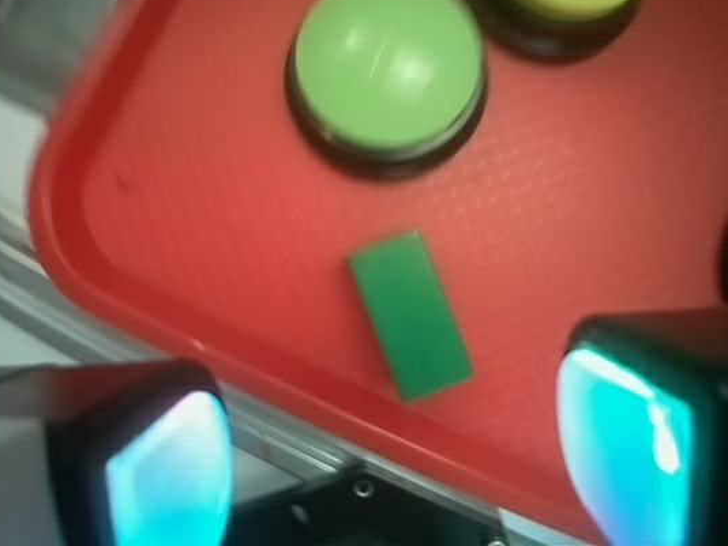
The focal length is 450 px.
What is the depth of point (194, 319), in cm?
18.7
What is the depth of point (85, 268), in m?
0.18
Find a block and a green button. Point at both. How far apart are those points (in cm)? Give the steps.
Block: at (411, 313), depth ≈ 16.4 cm
Green button: at (386, 61), depth ≈ 16.4 cm
Difference across the image ≈ 9.3 cm
Depth difference = 16.4 − 16.4 = 0.0 cm
Straight-line distance = √(difference across the image² + depth difference²) = √(9.3² + 0.0²) = 9.3 cm
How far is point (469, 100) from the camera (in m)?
0.17
